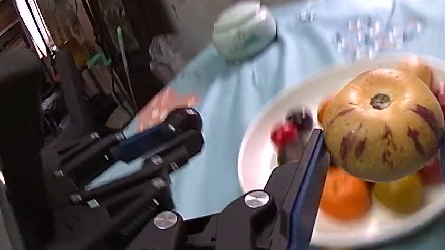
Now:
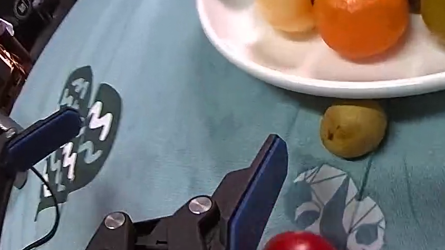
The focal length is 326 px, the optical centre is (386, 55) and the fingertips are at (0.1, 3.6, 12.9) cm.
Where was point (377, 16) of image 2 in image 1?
[350, 200]
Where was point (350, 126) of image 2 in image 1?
out of view
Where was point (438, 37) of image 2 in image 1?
[386, 207]
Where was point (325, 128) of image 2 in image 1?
out of view
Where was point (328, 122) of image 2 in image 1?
out of view
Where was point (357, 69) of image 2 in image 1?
[342, 228]
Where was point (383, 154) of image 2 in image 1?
out of view
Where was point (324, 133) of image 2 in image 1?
out of view
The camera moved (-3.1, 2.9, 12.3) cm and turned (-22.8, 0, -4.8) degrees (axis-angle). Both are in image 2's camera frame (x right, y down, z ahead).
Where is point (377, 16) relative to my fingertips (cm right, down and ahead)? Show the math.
In image 1: (350, 200)
Lens distortion: too large to triangulate
Estimated depth ≈ 14.1 cm
Right of the camera = (x - centre x) × depth / focal length = (377 - 386) × 14.1 / 326 = -0.4 cm
Down from the camera = (y - centre y) × depth / focal length = (16 - 55) × 14.1 / 326 = -1.7 cm
From the fingertips = (right, down, depth) - fingertips = (-0.4, -1.7, 14.1) - (0.1, 3.6, 12.9) = (-0.5, -5.3, 1.2) cm
Between the fingers? no
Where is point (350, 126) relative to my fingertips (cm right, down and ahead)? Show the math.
In image 1: out of view, so can't triangulate
Estimated depth ≈ 12.5 cm
Right of the camera = (x - centre x) × depth / focal length = (350 - 386) × 12.5 / 326 = -1.4 cm
Down from the camera = (y - centre y) × depth / focal length = (126 - 55) × 12.5 / 326 = 2.7 cm
From the fingertips = (right, down, depth) - fingertips = (-1.4, 2.7, 12.5) - (0.1, 3.6, 12.9) = (-1.5, -0.9, -0.4) cm
Between the fingers? yes
